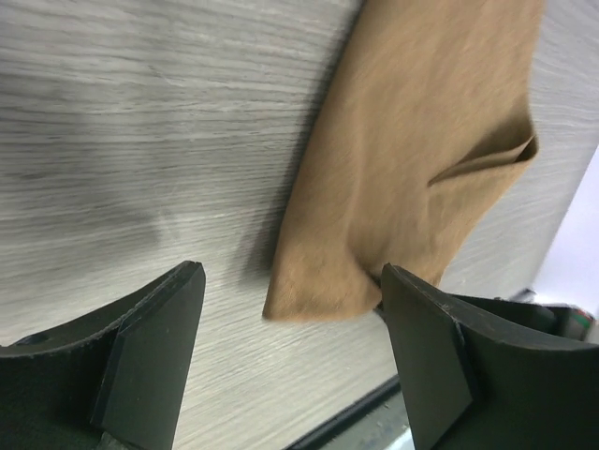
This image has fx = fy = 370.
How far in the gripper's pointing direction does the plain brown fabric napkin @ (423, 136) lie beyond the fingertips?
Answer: About 12.4 centimetres.
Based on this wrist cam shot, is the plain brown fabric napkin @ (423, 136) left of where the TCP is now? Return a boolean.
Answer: False
